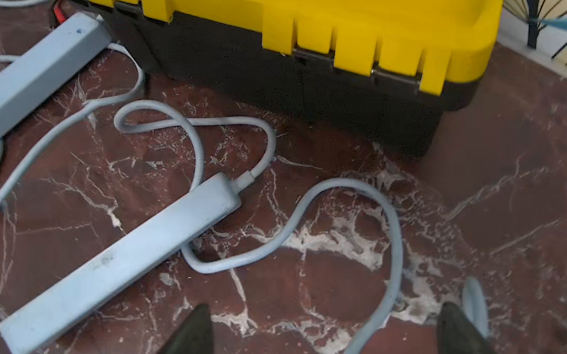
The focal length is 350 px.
From where the picture was taken, the point at 224,13 is about 239 mm away.
Seen from the camera, of the point at 272,292 and the point at 505,42 the further one is the point at 505,42.
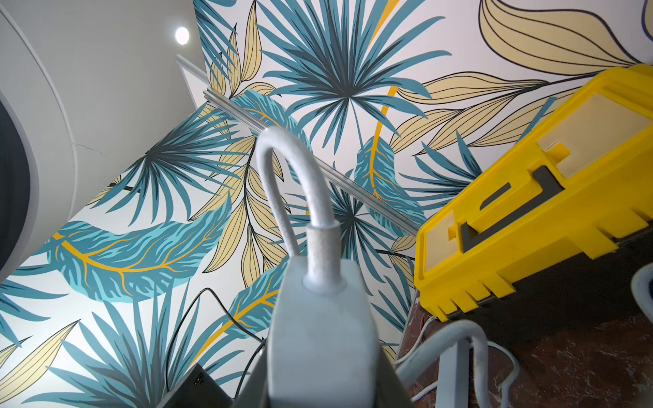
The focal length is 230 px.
From where the picture was taken, the point at 570,354 is about 318 mm away.
Seen from the camera, of the point at 512,269 and the point at 175,308 the further one is the point at 175,308.
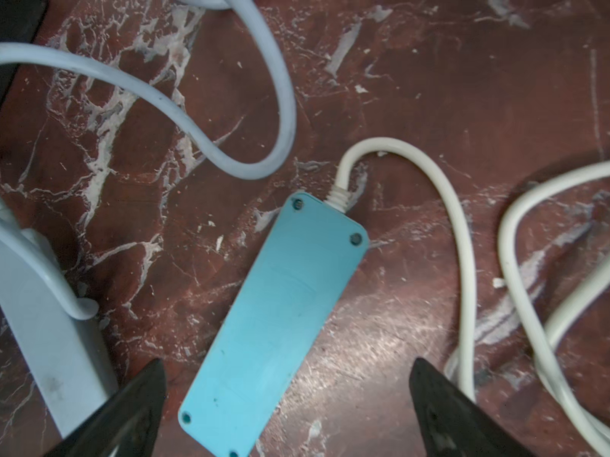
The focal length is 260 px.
From where the picture was taken, the point at 554,358 is about 150 mm away.
Seen from the camera, of the point at 549,354 and the point at 324,403 the further one is the point at 324,403.
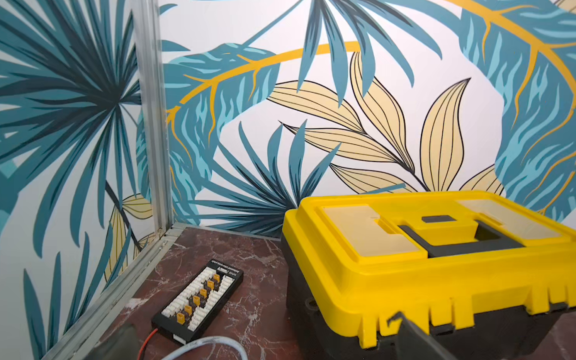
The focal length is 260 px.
From where the picture was taken, the point at 514,174 is about 536 mm away.
Seen from the camera, of the point at 79,128 and the point at 136,15 the further one is the point at 136,15.
